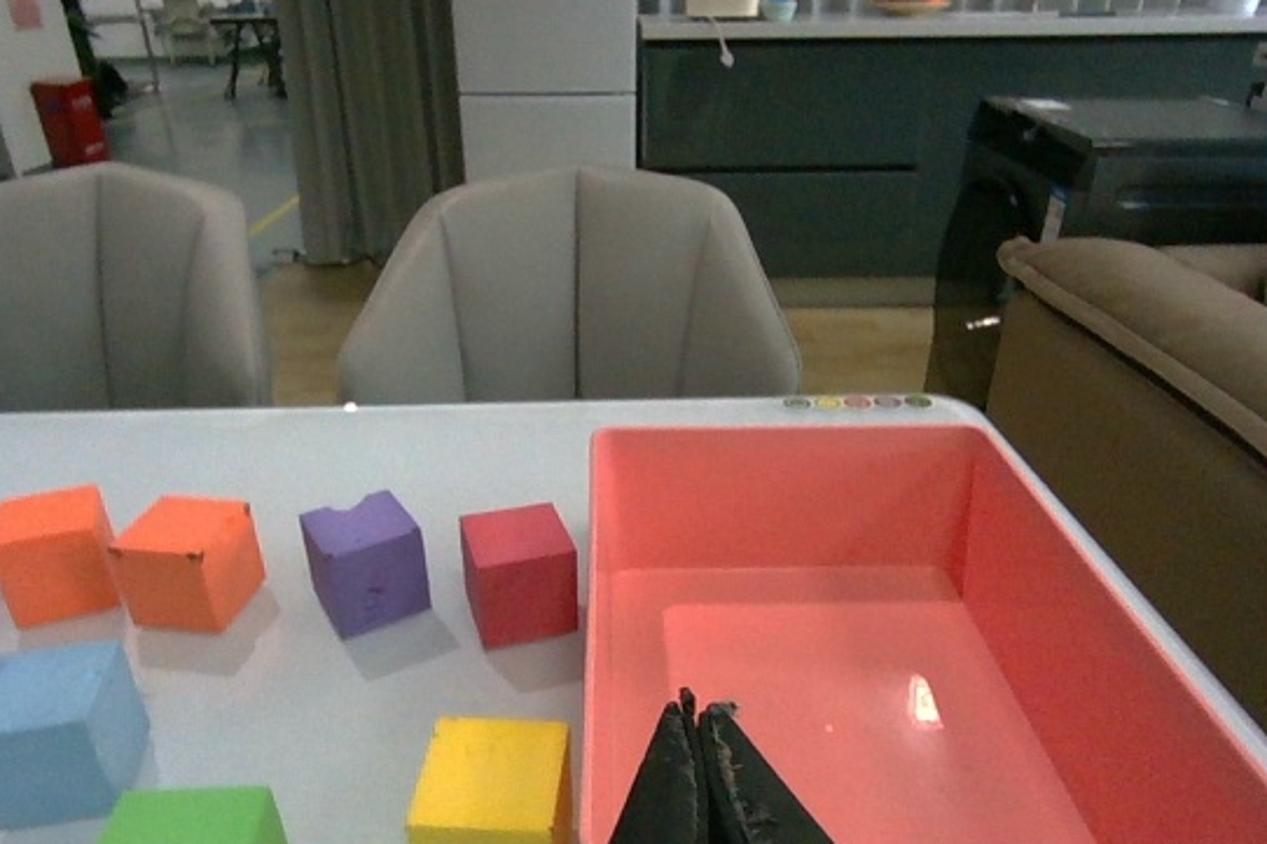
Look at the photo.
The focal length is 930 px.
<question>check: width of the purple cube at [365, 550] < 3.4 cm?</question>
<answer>No.</answer>
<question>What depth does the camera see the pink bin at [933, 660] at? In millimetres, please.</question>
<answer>542 mm.</answer>
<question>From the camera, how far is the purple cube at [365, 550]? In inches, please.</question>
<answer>21.6 in.</answer>
